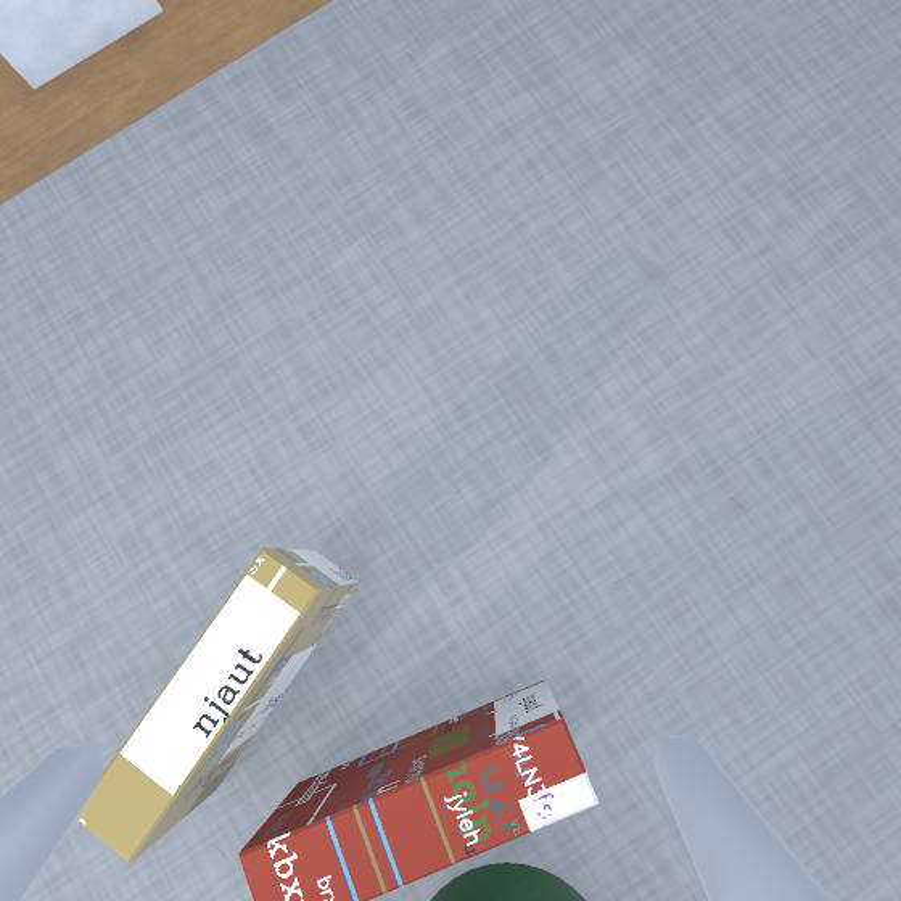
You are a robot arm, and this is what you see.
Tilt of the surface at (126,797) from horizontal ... 0°
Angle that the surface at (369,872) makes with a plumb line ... 90°
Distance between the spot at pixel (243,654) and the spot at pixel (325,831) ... 0.05 m
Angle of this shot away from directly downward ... 9°
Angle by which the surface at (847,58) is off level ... 0°
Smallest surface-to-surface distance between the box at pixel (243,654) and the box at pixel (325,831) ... 0.02 m
